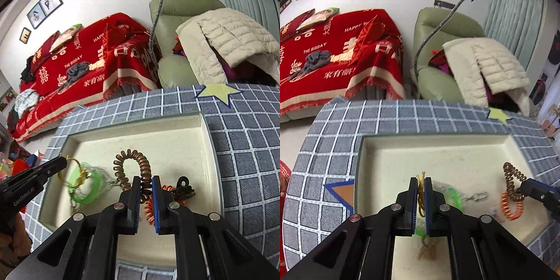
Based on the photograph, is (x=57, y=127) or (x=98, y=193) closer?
(x=98, y=193)

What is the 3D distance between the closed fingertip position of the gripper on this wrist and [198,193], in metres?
0.08

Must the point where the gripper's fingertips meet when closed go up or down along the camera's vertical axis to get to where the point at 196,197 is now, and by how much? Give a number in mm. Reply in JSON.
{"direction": "down", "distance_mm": 30}

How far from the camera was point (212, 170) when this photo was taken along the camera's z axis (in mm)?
148

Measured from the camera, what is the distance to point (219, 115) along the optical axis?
217mm

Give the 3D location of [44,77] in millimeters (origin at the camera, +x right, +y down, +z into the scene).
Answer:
(-1411, -949, 1423)

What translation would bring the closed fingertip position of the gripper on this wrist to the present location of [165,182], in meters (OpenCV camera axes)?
(0.029, 0.015, 0.050)

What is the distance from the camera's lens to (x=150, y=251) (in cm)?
12.1

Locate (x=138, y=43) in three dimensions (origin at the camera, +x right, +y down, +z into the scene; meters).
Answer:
(-0.018, -0.724, 0.797)

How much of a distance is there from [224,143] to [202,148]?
0.129 ft

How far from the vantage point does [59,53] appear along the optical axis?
1199 millimetres

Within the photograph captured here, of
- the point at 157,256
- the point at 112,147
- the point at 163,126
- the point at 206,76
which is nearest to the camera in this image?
the point at 157,256

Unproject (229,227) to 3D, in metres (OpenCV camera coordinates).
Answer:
(0.046, 0.045, 0.046)

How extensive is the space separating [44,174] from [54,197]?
0.385ft

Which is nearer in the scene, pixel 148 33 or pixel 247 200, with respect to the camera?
pixel 247 200

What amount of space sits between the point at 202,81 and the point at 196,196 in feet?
1.40

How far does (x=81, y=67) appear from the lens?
111.6 centimetres

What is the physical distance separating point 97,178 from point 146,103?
0.20 metres

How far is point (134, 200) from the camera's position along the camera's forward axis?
0.263 ft

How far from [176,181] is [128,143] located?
112 millimetres

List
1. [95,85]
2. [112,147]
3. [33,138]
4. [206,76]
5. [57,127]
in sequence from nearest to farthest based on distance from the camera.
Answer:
[112,147]
[206,76]
[95,85]
[57,127]
[33,138]

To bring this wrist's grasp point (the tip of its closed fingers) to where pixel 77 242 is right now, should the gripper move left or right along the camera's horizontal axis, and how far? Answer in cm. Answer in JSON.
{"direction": "left", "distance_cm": 3.6}

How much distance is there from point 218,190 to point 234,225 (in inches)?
2.28

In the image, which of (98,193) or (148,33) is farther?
(148,33)

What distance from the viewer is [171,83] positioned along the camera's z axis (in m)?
0.48

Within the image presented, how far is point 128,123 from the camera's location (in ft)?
0.77

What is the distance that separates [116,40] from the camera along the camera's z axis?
0.79 metres
